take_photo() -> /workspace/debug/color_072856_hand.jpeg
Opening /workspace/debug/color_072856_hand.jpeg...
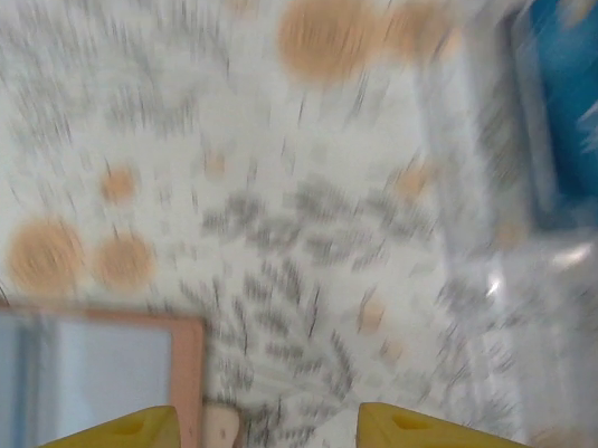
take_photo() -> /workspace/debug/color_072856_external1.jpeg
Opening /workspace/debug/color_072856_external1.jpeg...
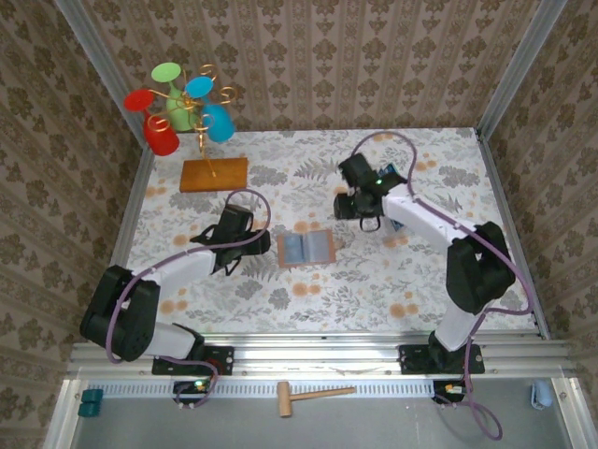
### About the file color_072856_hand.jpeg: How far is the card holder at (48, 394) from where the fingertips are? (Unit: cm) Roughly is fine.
16 cm

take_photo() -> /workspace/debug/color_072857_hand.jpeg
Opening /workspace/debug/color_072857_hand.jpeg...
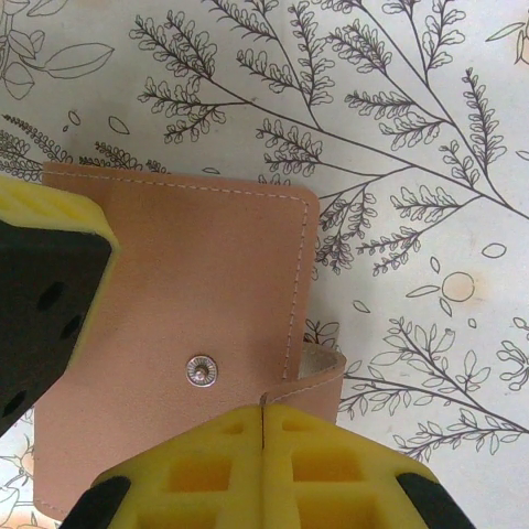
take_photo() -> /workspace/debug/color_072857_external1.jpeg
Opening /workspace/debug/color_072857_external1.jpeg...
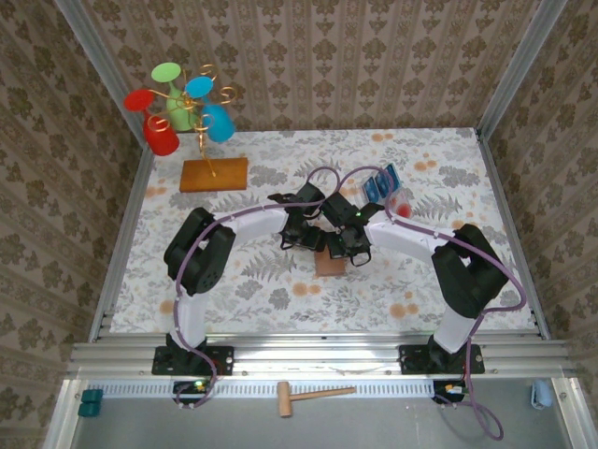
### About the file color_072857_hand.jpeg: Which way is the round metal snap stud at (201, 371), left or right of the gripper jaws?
left

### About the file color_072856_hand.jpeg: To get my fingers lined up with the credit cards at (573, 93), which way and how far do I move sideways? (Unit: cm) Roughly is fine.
right by 10 cm

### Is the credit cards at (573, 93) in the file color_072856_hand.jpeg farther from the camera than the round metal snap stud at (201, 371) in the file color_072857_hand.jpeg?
yes

